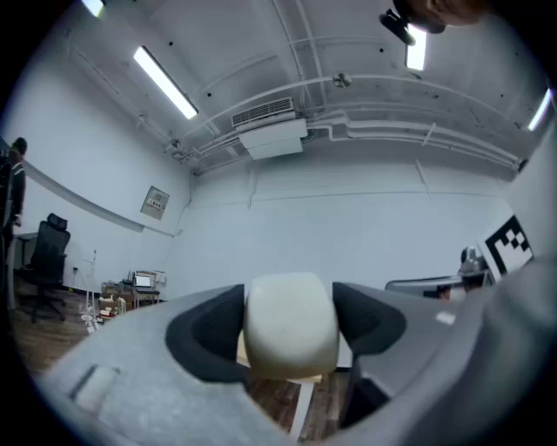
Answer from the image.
What is the range offset of the point at <264, 165> behind the point at <277, 116> (m)? Return JSON.
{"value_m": 0.81}
Are the camera and the point at <252, 121> separated by more than 0.9 metres? Return JSON.
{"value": true}
Which one is farther, camera-wise: the point at <229, 158> or the point at <249, 149>? Return JSON.
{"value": "point at <229, 158>"}
Please tell me the depth of the point at <208, 242> as seen from the camera. Use m. Return JSON.
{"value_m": 1.88}
does the point at <210, 260> exceed 1 metre in distance from the camera
Return JSON.
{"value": true}
What is the direct line distance between the point at <252, 121> and the point at <249, 149> (m)? Return JSON.
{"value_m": 0.42}
